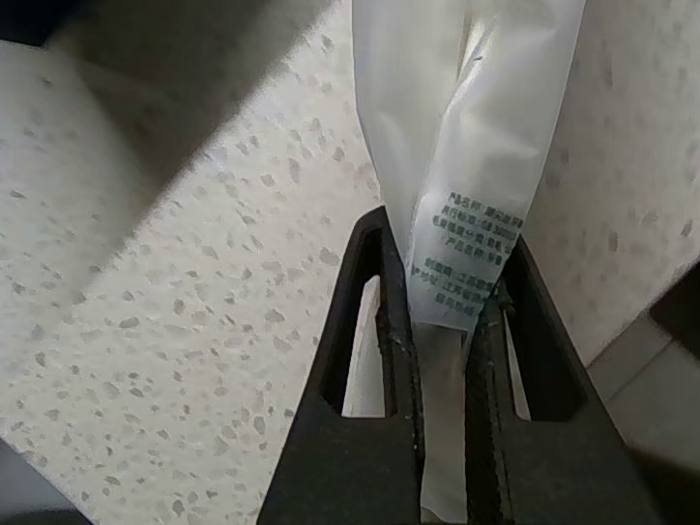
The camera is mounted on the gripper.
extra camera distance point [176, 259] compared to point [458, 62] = 7 cm
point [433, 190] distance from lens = 10 cm
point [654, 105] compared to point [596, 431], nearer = Point [596, 431]
